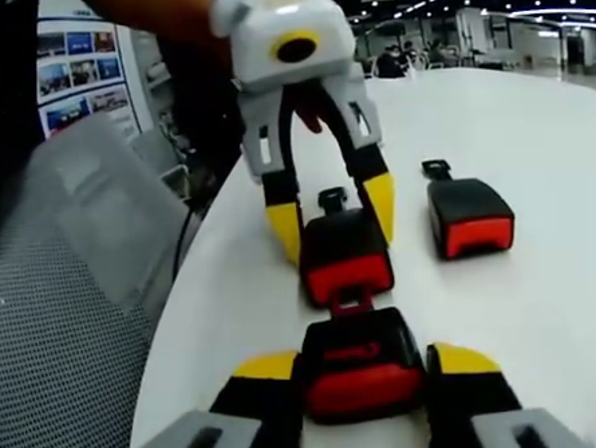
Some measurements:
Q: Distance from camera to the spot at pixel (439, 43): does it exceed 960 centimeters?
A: No.
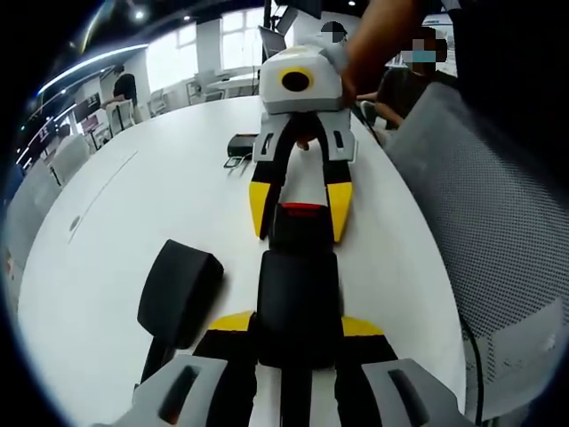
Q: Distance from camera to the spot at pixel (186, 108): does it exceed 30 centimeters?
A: Yes.
